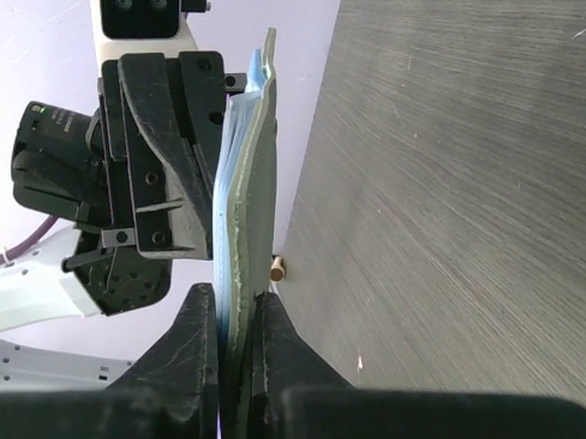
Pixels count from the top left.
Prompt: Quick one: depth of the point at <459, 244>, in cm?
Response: Around 32.0 centimeters

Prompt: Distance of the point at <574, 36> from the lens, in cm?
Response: Around 25.2 centimeters

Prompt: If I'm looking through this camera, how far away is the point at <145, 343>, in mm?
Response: Around 844 millimeters

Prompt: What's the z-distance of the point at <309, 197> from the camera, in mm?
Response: Around 636 millimeters

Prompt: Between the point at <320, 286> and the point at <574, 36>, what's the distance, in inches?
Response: Around 13.9 inches

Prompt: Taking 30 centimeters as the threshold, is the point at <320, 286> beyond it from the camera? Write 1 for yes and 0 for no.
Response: 1

